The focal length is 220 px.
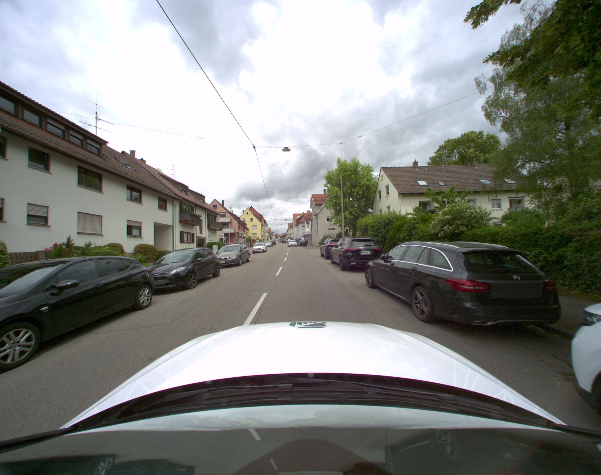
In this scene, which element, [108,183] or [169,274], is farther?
[108,183]

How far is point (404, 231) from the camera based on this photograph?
13.7 metres

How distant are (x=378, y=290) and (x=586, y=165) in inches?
821

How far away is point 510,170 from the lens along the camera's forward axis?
2045 centimetres

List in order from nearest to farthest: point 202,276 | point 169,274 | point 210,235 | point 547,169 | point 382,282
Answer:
1. point 382,282
2. point 169,274
3. point 202,276
4. point 547,169
5. point 210,235

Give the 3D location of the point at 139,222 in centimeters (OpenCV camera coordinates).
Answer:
(-1339, -113, 1824)

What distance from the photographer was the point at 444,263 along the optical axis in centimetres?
373

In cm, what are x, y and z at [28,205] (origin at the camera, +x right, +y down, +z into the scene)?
(-1310, -143, 1067)

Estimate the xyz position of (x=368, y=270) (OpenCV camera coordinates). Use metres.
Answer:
(2.02, 1.07, 7.11)

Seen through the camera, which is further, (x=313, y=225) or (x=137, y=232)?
(x=313, y=225)

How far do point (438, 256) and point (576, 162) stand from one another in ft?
67.3

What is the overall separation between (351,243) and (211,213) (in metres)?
28.9

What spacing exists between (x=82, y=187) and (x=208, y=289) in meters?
12.6

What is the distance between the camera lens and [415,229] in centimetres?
1214

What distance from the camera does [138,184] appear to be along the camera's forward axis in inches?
683

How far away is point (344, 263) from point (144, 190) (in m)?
18.3

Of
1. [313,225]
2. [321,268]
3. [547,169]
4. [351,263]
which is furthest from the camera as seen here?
[313,225]

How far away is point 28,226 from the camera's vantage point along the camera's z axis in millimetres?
10573

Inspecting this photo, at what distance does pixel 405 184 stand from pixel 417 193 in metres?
1.85

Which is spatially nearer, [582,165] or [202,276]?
[202,276]

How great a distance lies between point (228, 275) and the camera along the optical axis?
33.9 ft

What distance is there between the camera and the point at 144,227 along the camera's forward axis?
736 inches

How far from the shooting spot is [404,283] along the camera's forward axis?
479cm
